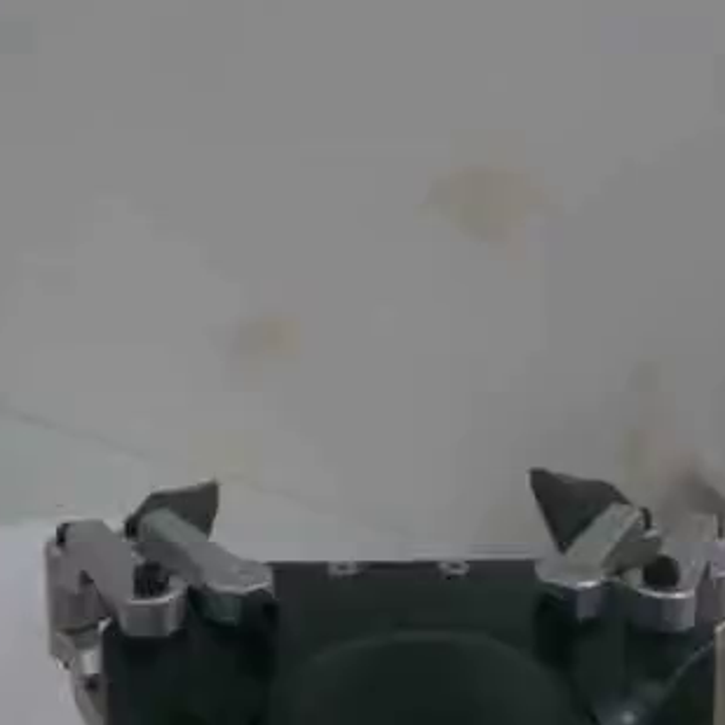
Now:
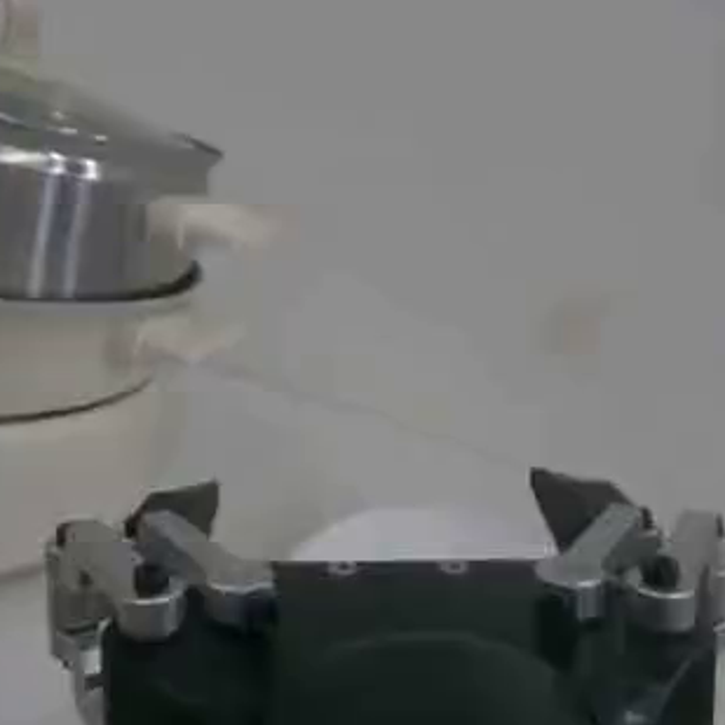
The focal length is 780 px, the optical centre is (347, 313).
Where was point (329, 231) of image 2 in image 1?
[21, 232]
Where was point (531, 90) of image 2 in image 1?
[225, 102]
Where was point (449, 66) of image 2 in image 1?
[144, 72]
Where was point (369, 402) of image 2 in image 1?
[64, 409]
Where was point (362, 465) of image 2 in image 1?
[38, 475]
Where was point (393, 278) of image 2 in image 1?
[88, 282]
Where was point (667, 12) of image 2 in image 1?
[350, 39]
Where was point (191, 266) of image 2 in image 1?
out of view
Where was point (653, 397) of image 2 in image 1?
[341, 401]
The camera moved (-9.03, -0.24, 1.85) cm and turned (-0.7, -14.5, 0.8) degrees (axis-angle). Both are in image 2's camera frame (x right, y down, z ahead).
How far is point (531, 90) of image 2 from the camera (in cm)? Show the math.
Same point in image 1: (225, 102)
Lens distortion: small
With the camera's turn undone = (225, 102) rotated by (0.7, 14.5, -0.8) degrees = (421, 94)
Shift in x = 421 - 531 = -110 px
Pixels from centre = 421 - 347 = 74 px
Depth = (focal length · move right - pixels from centre · move ahead) / shift = (780 · (-9.03) - 74 · 1.85) / (-110) = (-7043.4 - 136.9) / (-110) = -7180.3 / (-110) = 65.3 cm
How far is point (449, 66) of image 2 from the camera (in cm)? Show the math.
Same point in image 1: (144, 72)
Lens distortion: small
With the camera's turn undone = (144, 72) rotated by (0.7, 14.5, -0.8) degrees = (342, 71)
Shift in x = 342 - 449 = -107 px
Pixels from centre = 342 - 347 = -5 px
Depth = (focal length · move right - pixels from centre · move ahead) / shift = (780 · (-9.03) - (-5) · 1.85) / (-107) = (-7043.4 - (-9.25)) / (-107) = -7034.15 / (-107) = 65.7 cm
